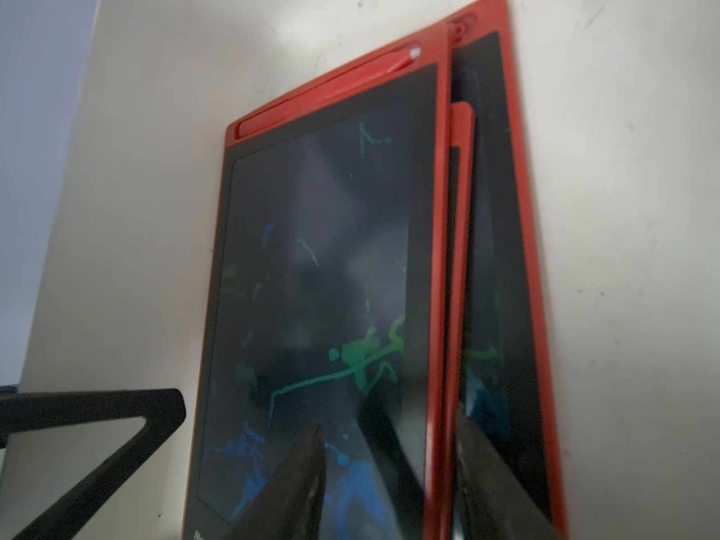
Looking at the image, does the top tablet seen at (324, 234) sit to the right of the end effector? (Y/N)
N
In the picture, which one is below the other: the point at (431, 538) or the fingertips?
the point at (431, 538)
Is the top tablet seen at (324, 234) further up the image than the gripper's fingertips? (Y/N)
Y
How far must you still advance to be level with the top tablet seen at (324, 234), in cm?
5.7
